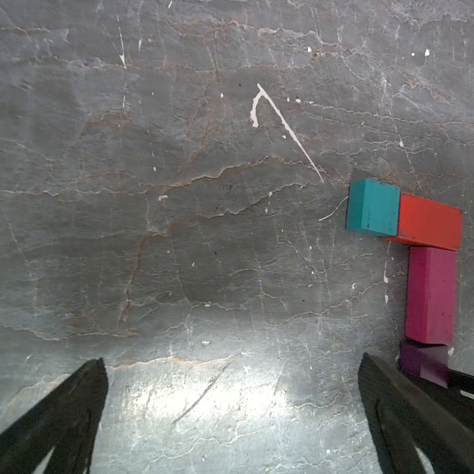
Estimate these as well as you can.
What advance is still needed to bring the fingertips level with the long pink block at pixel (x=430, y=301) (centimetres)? About 7.6 cm, forward only.
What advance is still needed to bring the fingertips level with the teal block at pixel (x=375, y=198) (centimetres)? About 9.4 cm, forward only.
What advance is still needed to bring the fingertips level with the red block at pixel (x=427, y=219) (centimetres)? About 10.0 cm, forward only.
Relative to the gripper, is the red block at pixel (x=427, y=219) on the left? No
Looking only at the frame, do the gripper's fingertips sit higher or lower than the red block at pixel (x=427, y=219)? The gripper's fingertips are lower in the frame.
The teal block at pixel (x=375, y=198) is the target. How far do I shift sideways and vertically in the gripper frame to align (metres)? Move 0.089 m right and 0.028 m up.
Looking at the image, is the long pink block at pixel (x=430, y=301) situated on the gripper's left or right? Looks like right.
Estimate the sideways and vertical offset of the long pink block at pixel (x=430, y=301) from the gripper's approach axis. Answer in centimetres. Move 13.3 cm right and 3.5 cm down.
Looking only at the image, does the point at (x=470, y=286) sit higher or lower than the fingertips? The point at (x=470, y=286) is higher in the image.
